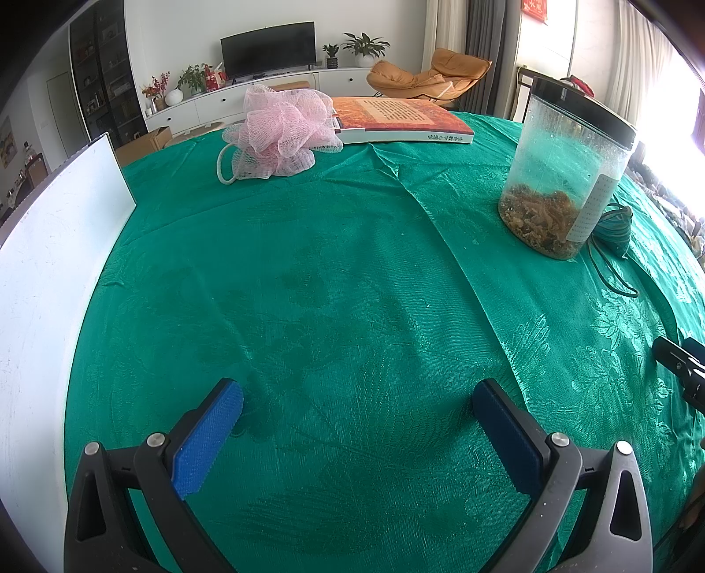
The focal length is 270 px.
What distance is the point at (351, 206) from the camera at? Round it.
0.19 meters.

What distance is the point at (380, 232) from the camera at? Round it.
0.17 meters.

What distance is the point at (183, 305) from the camera at? Round it.
0.14 meters.

What distance is the point at (373, 301) from the camera at? Round it.
0.14 meters.

